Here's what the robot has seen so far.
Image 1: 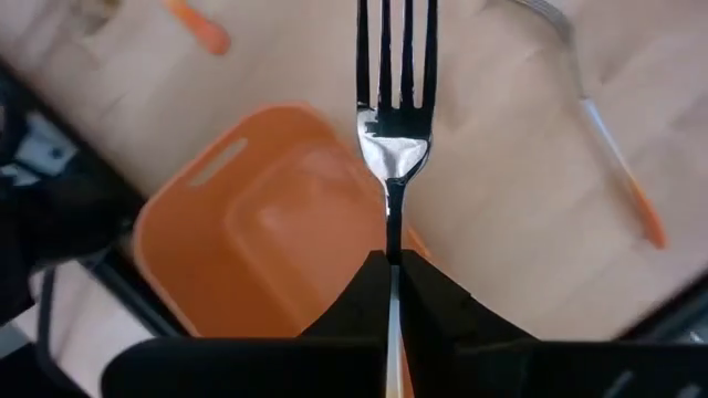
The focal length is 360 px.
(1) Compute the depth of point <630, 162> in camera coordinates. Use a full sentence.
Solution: The distance from the camera to point <630, 162> is 241 millimetres.
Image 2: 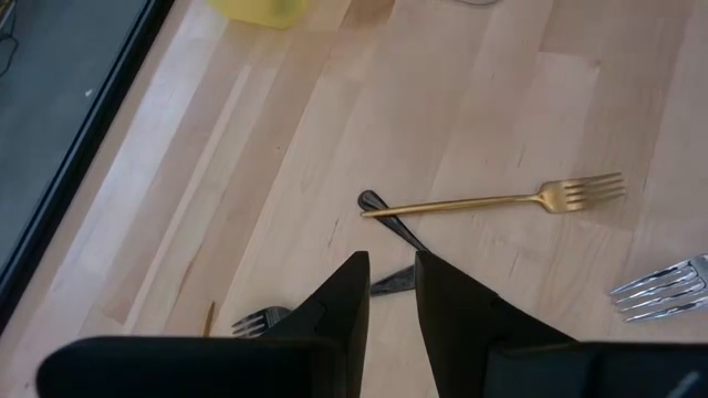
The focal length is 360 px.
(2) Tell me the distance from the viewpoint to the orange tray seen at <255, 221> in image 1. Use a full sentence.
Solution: The depth at the orange tray seen at <255, 221> in image 1 is 282 millimetres.
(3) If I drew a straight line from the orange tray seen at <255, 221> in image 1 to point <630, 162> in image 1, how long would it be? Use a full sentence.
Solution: The Euclidean distance from the orange tray seen at <255, 221> in image 1 to point <630, 162> in image 1 measures 273 millimetres.
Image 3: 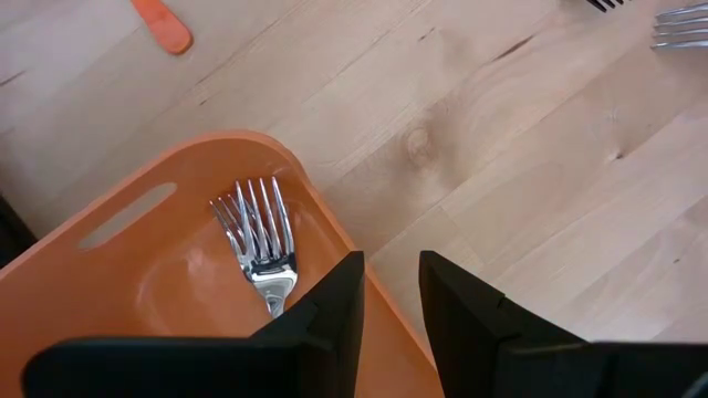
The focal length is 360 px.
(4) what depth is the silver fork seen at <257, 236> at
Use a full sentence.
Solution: The distance between the lens and the silver fork seen at <257, 236> is 199 millimetres.
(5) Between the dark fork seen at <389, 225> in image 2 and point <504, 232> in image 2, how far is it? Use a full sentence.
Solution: In the real scene, point <504, 232> in image 2 and the dark fork seen at <389, 225> in image 2 are separated by 87 millimetres, point to point.
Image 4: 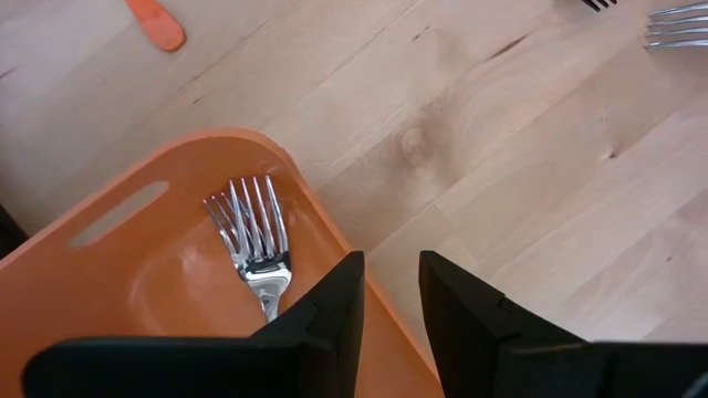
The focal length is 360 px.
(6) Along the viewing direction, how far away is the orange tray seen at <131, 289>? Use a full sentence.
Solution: The estimated depth of the orange tray seen at <131, 289> from the camera is 200 millimetres.
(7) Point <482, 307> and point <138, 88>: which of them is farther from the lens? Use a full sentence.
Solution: Comparing point <482, 307> with point <138, 88>, the object at greater depth is point <138, 88>.
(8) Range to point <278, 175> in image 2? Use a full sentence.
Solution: Along the camera's viewing axis, point <278, 175> in image 2 is 337 millimetres out.
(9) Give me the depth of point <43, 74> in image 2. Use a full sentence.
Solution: The estimated depth of point <43, 74> in image 2 from the camera is 1781 millimetres.
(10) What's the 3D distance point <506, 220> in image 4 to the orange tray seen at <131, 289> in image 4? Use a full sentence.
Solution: The distance from point <506, 220> in image 4 to the orange tray seen at <131, 289> in image 4 is 219 millimetres.
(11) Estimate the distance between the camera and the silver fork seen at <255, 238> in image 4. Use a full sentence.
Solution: The range from the camera to the silver fork seen at <255, 238> in image 4 is 198 millimetres.
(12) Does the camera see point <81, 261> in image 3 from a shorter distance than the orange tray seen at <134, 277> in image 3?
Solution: Yes
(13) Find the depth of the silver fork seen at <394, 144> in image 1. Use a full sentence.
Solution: In camera coordinates, the silver fork seen at <394, 144> in image 1 has a depth of 100 millimetres.
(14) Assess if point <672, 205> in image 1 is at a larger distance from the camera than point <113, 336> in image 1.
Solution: No
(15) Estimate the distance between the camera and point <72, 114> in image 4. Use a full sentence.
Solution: By my estimate, point <72, 114> in image 4 is 206 millimetres from the camera.
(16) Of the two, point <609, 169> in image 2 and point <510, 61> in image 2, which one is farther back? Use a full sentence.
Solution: Between point <609, 169> in image 2 and point <510, 61> in image 2, the one lying at greater depth is point <510, 61> in image 2.
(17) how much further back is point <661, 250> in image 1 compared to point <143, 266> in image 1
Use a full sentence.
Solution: Point <661, 250> in image 1 sits deeper in the scene than point <143, 266> in image 1, by 40 millimetres.
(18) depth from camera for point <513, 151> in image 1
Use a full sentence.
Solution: Point <513, 151> in image 1 lies at roughly 250 millimetres from the camera.
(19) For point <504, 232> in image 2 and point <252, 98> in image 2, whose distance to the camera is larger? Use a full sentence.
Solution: Of point <504, 232> in image 2 and point <252, 98> in image 2, the more remote from the camera is point <252, 98> in image 2.
